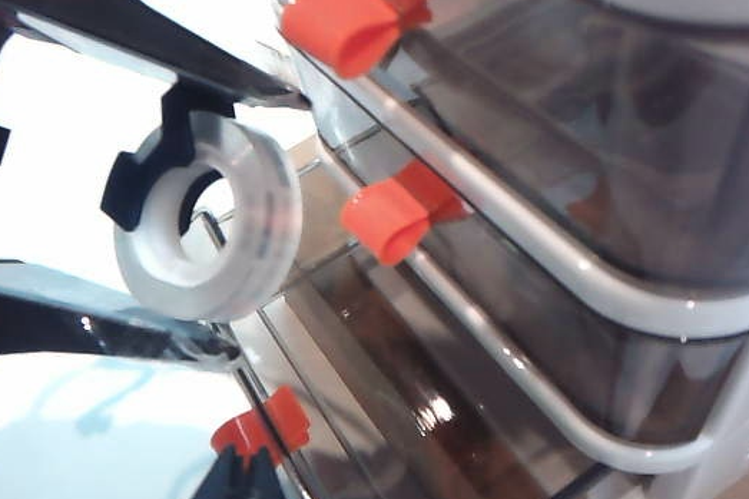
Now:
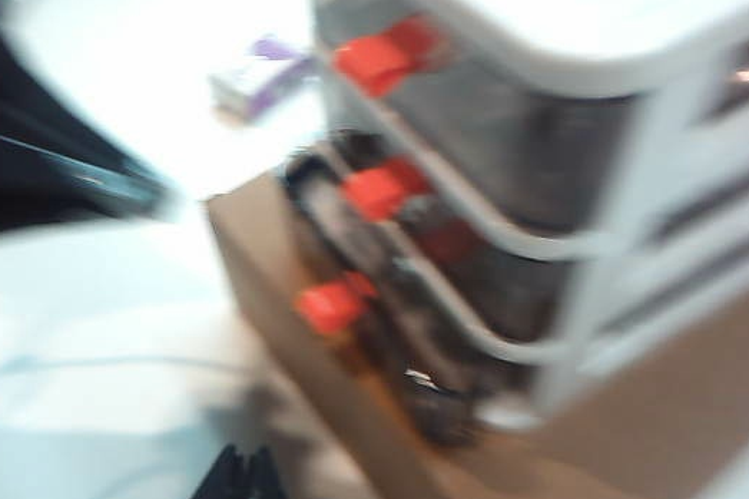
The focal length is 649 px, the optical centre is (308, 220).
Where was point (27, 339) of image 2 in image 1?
hidden
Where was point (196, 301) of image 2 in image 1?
hidden
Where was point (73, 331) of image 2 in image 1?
hidden
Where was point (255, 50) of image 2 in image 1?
hidden
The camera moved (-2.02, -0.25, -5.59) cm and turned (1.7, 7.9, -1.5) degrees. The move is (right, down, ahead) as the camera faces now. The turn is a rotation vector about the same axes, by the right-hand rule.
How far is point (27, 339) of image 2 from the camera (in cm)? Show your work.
In image 1: hidden, so can't triangulate
Depth by eye ≈ 39.3 cm
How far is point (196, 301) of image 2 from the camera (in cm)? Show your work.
In image 1: hidden, so can't triangulate
Depth by eye ≈ 39.6 cm
